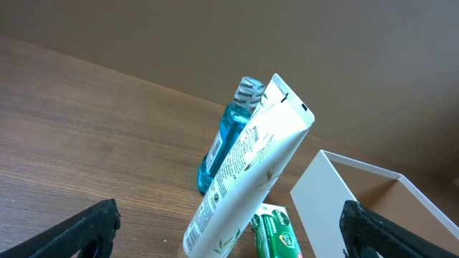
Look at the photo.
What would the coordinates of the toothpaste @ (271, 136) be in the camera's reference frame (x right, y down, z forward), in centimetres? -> 2.7, 0.4, 15.0
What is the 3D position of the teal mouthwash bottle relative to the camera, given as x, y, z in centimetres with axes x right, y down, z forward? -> 2.6, -4.8, 28.4
